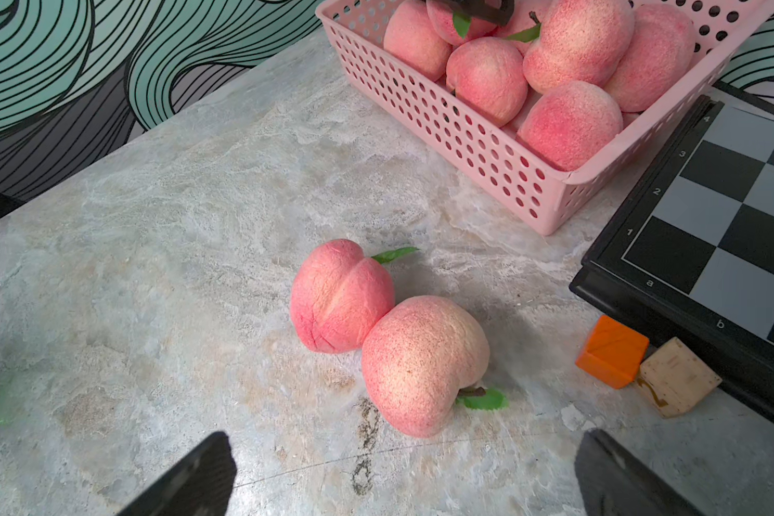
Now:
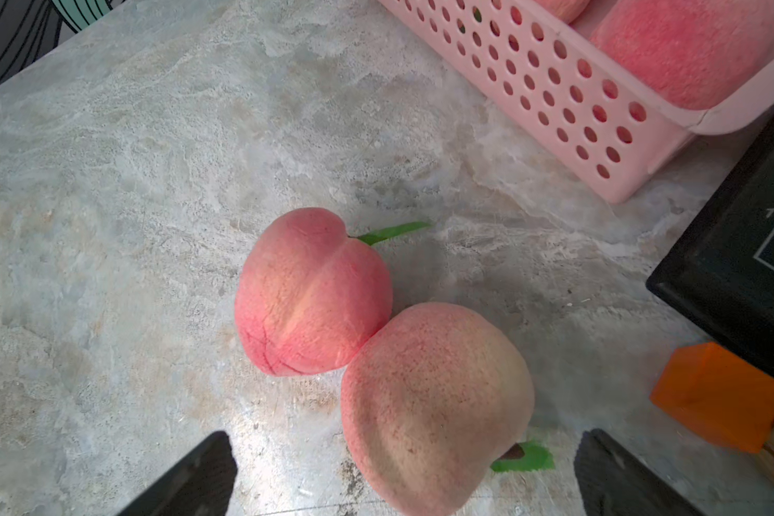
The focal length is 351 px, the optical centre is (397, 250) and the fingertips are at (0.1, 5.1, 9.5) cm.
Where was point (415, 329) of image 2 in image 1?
[410, 306]
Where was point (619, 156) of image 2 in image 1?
[539, 202]
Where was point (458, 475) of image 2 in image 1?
[438, 385]
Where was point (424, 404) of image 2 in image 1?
[416, 344]
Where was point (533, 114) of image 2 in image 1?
[487, 178]
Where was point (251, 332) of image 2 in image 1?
[304, 314]
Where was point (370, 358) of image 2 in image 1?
[382, 325]
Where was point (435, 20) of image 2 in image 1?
[420, 119]
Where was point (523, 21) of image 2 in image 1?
[472, 122]
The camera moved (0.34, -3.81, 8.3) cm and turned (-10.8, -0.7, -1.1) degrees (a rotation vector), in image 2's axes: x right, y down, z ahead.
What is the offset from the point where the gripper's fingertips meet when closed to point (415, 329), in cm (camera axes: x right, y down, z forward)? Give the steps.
Match in image 1: (410, 306)
Lens distortion: small
With the camera's turn undone = (410, 306) rotated by (10.8, 0.7, 1.1) degrees = (414, 240)
Shift in y = 240 - 329 = -89 px
Pixels from centre = 240 - 250 = -10 px
Depth = (focal length * move down - pixels from centre * move ahead) / shift = (351 * (-3.81) - (-10) * 8.3) / (-89) = (-1337.31 - (-83)) / (-89) = -1254.31 / (-89) = 14.1 cm
Right of the camera: about 0.7 cm
Down from the camera: about 3.0 cm
Offset = (right, down, depth) - fingertips = (0.7, 3.0, 14.1) - (0.1, 5.1, 9.5) = (0.6, -2.1, 4.6) cm
If I closed now, would that point be between the fingertips? no
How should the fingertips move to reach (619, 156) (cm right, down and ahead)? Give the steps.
Match in image 1: (539, 202)
Lens distortion: small
With the camera's turn undone = (539, 202) rotated by (10.8, 0.7, 1.1) degrees = (552, 135)
Shift in x = 552 - 619 = -67 px
Pixels from centre = 552 - 397 = 155 px
Depth = (focal length * move right - pixels from centre * move ahead) / shift = (351 * 0.34 - 155 * 8.3) / (-67) = (119.34 - 1286.5) / (-67) = -1167.16 / (-67) = 17.4 cm
Right of the camera: about 10.9 cm
Down from the camera: about -4.4 cm
Offset = (right, down, depth) - fingertips = (10.9, -4.4, 17.4) - (0.1, 5.1, 9.5) = (10.8, -9.5, 7.9) cm
If I closed now, would that point be between the fingertips? no
